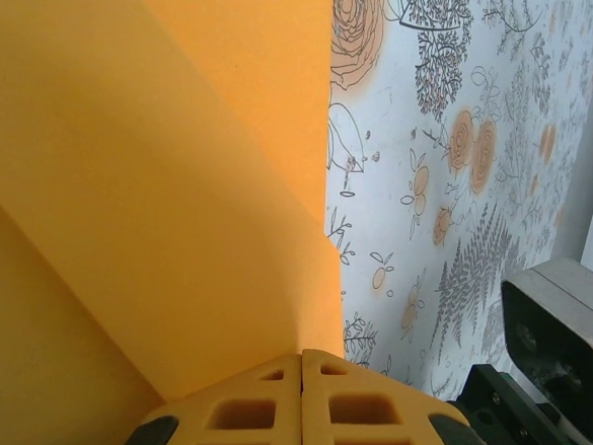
How far from the camera would you say point (x=462, y=276) is (cm)? Reply in plain English. Somewhere near 23.0 centimetres.
How far from the camera would you say point (x=513, y=388) is (cm)? Reply in plain English. Somewhere near 16.5 centimetres.
How far from the camera would you say the paper located at (x=156, y=181) is (cm)? Reply in plain English. Somewhere near 6.0 centimetres.
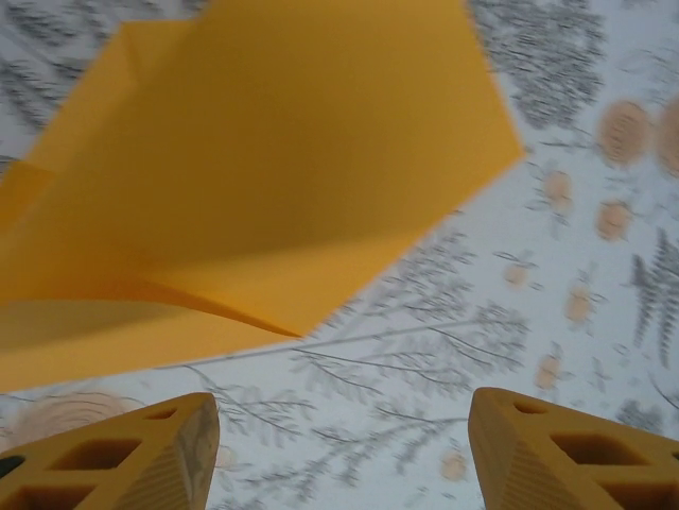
How far from the camera would you say point (x=592, y=129) is (cm)? Reply in plain English. Somewhere near 18.2 centimetres.
How far from the camera would you say point (x=567, y=278) is (cm)? Reply in plain English. Somewhere near 19.2 centimetres.
How far from the camera would you say point (x=413, y=328) is (cm)? Reply in plain English. Somewhere near 17.2 centimetres.
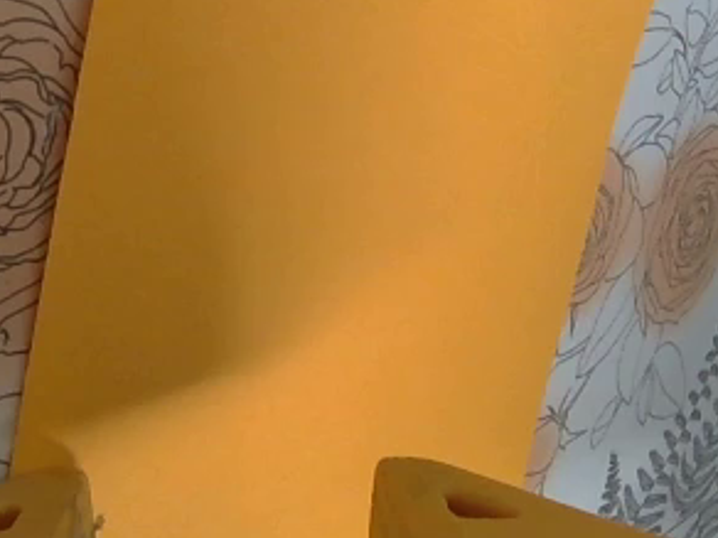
How far from the camera would you say point (x=586, y=465) is (cm)? Reply in plain English. Somewhere near 18.7 centimetres.
How far from the camera would you say the thin orange paper sheet located at (x=333, y=173) is (cm)? Reply in plain English. Somewhere near 10.5 centimetres.
How far from the camera would you say point (x=163, y=109) is (cm)? Reply in plain English. Somewhere near 8.6 centimetres.
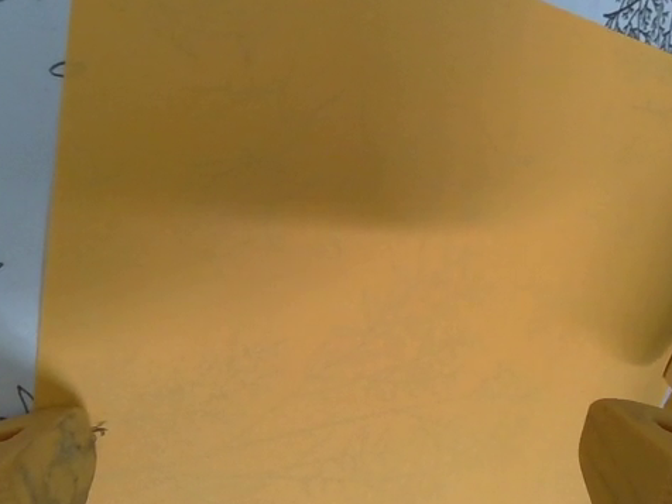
How far from the camera would you say point (x=177, y=418) is (cm)? Reply in plain English. Somewhere near 10.3 centimetres.
How far from the camera would you say the sheet located at (x=372, y=237) is (cm)? Reply in plain English. Somewhere near 11.0 centimetres.
How far from the camera would you say point (x=13, y=396) is (cm)? Reply in plain English. Somewhere near 8.7 centimetres.
